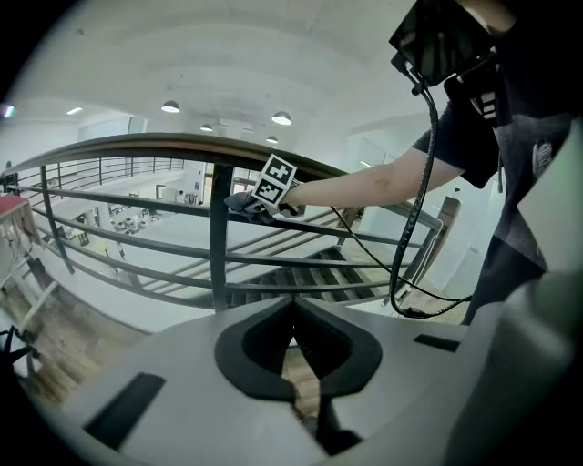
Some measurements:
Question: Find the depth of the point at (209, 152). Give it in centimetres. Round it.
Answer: From where the picture was taken, the point at (209, 152) is about 29 centimeters away.

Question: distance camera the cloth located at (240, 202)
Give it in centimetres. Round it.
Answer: The camera is separated from the cloth located at (240, 202) by 38 centimeters.

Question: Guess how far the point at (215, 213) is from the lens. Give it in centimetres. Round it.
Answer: Relative to the camera, the point at (215, 213) sits at a depth of 40 centimeters.

